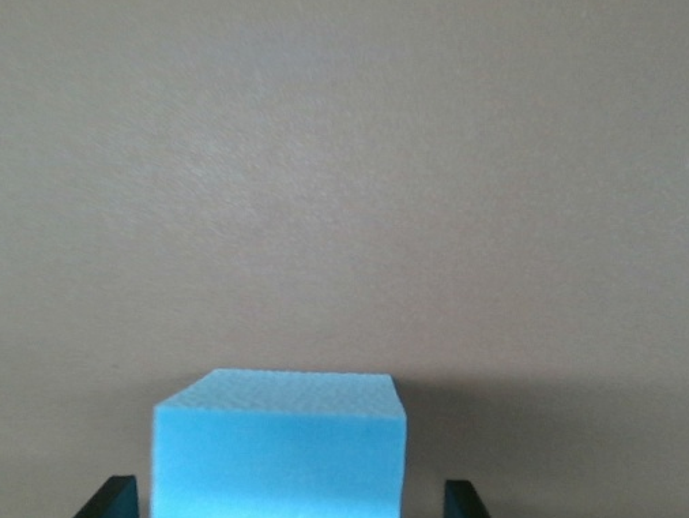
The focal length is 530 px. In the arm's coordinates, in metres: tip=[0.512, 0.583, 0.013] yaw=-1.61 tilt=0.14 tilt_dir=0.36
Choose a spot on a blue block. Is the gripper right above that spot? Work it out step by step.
Blue block: at (279, 496)
Going straight down, the gripper lands at: (295, 491)
Offset right in the image ≈ 0.000 m
Offset up in the image ≈ 0.013 m
Image right, in the arm's axes = (cos(yaw), sin(yaw)) = (cos(-1.61), sin(-1.61)) = (-0.039, -0.999)
Image up, in the arm's axes = (-sin(yaw), cos(yaw)) = (0.999, -0.039)
Move = offset right × image right + offset up × image up = 0.000 × (-0.039, -0.999) + 0.013 × (0.999, -0.039) = (0.013, -0.001) m
Target = tip + move = (0.512, 0.583) + (0.013, -0.001) = (0.525, 0.582) m
Length of the move = √(0.013² + (-0.001)²) = 0.013 m
Lined up (within 0.02 m)? 0.013 < 0.02, so yes
